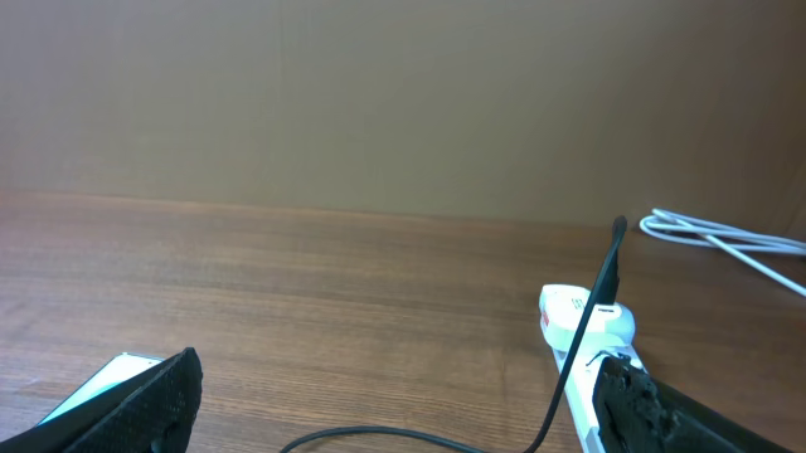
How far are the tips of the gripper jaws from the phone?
33.5cm.
